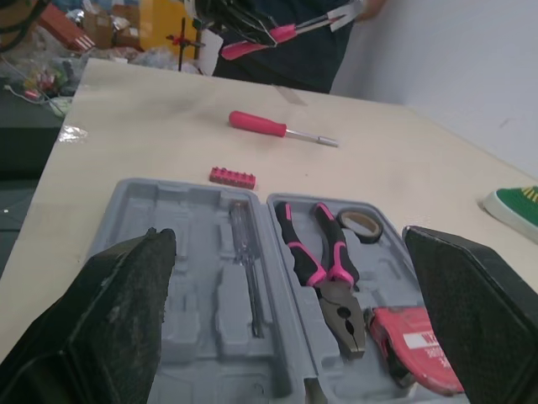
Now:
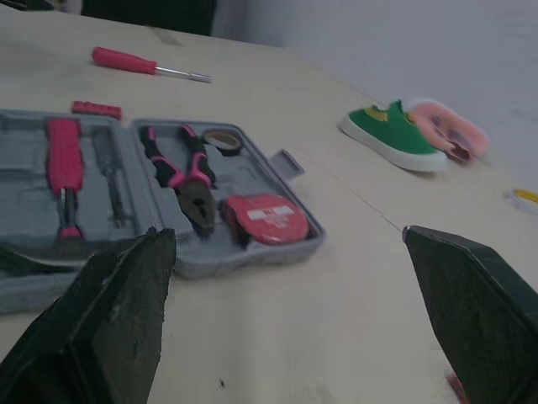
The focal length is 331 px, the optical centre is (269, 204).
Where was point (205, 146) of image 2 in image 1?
[344, 231]
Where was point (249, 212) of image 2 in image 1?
[405, 336]
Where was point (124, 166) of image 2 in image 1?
[263, 253]
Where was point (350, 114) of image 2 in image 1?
[499, 193]
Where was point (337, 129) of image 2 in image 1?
[478, 207]
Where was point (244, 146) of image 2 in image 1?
[384, 233]
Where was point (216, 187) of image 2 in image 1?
[358, 288]
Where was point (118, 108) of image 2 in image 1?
[252, 177]
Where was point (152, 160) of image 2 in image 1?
[290, 247]
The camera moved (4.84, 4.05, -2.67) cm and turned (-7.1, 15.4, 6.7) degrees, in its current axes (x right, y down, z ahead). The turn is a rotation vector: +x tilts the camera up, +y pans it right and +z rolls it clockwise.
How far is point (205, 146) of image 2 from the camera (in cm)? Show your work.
Same point in image 1: (344, 231)
Lens distortion: small
Without the rotation = (344, 231) rotated by (7.1, -15.4, -6.7) degrees = (254, 186)
Parallax in x = 254 − 205 = 49 px
Pixels from centre = 254 − 269 = -15 px
Depth = (focal length × move right − pixels from centre × move ahead) / parallax = (331 × 4.84 − (-15) × (-2.67)) / 49 = (1602.04 − 40.05) / 49 = 1561.99 / 49 = 31.9 cm
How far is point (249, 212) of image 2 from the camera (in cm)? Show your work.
Same point in image 1: (405, 336)
Lens distortion: small
Without the rotation = (405, 336) rotated by (7.1, -15.4, -6.7) degrees = (317, 273)
Parallax in x = 317 − 249 = 68 px
Pixels from centre = 317 − 269 = 48 px
Depth = (focal length × move right − pixels from centre × move ahead) / parallax = (331 × 4.84 − 48 × (-2.67)) / 68 = (1602.04 − (-128.16)) / 68 = 1730.2 / 68 = 25.4 cm
